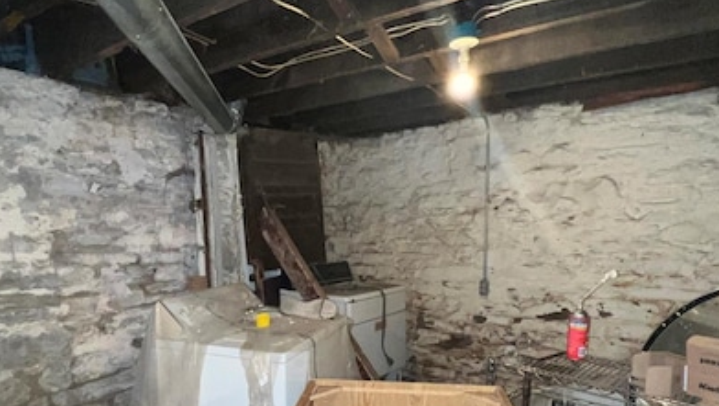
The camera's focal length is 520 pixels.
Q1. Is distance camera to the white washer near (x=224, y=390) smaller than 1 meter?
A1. no

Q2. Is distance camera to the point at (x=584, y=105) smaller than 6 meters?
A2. yes

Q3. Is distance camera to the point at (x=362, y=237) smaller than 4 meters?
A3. yes

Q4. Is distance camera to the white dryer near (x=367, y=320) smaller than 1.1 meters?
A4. no

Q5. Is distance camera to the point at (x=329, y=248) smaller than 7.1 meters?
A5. yes

